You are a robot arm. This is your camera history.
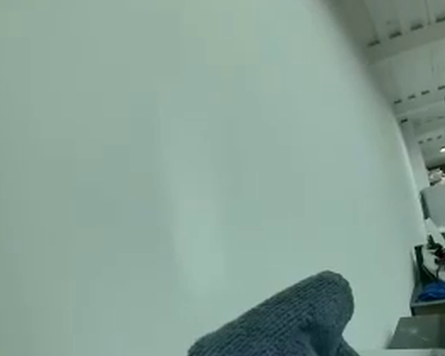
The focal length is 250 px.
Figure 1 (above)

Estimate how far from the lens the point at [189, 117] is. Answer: 22.0 cm from the camera.
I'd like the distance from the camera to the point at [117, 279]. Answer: 12.6 cm.
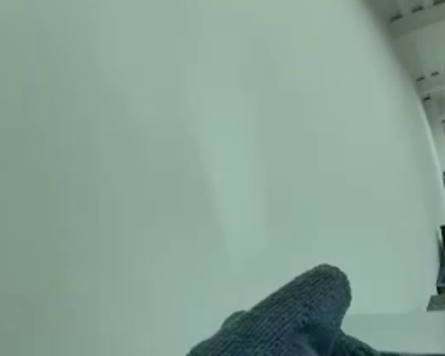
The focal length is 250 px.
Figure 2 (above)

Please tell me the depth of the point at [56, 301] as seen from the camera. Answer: Somewhere near 7.3 cm.
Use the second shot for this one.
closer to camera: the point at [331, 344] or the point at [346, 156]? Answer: The point at [331, 344] is closer to the camera.
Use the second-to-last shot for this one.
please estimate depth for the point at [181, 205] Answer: Approximately 17.7 cm.
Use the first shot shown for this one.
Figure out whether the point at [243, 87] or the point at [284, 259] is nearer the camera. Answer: The point at [284, 259] is closer.
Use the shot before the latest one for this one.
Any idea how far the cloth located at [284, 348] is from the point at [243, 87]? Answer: They're about 28.1 cm apart.
